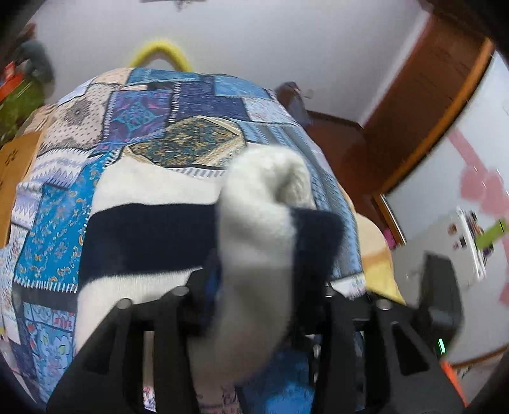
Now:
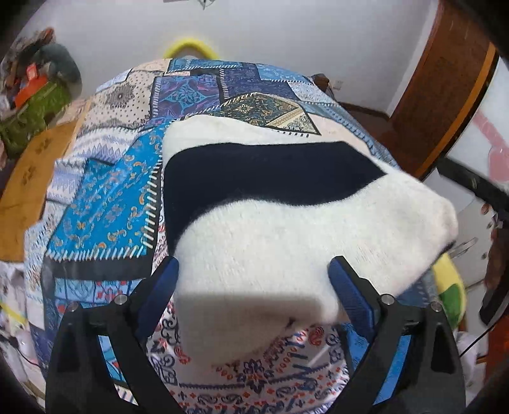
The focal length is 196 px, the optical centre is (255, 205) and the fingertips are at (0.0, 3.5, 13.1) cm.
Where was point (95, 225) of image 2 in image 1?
[48, 259]
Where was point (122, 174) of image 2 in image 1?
[67, 210]
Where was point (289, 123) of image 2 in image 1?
[220, 158]
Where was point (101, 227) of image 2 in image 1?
[53, 261]
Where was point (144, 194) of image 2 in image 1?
[82, 236]
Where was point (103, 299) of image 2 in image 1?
[59, 324]
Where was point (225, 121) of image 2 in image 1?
[143, 169]
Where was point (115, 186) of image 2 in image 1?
[61, 222]
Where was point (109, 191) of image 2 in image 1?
[57, 226]
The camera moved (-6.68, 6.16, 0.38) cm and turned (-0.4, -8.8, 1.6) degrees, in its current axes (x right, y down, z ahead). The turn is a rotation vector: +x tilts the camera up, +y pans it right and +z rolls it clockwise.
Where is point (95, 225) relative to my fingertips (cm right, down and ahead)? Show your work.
In image 1: (48, 259)
Lens distortion: too large to triangulate
Estimated depth ≈ 20.2 cm
Right of the camera ≈ -21.9 cm
Down from the camera ≈ 2.8 cm
From the fingertips = (right, down, depth) - fingertips = (-21.9, 2.8, 20.2) - (0.0, 3.5, 13.1) = (-21.9, -0.7, 7.1) cm
Would closing now pinch that exact spot? no
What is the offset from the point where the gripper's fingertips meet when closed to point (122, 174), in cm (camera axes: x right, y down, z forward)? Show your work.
In image 1: (67, 210)
Lens distortion: too large to triangulate
Estimated depth ≈ 24.3 cm
Right of the camera ≈ -19.9 cm
Down from the camera ≈ -4.6 cm
From the fingertips = (right, down, depth) - fingertips = (-19.9, -4.6, 24.3) - (0.0, 3.5, 13.1) = (-19.9, -8.1, 11.2) cm
Would closing now pinch that exact spot? no
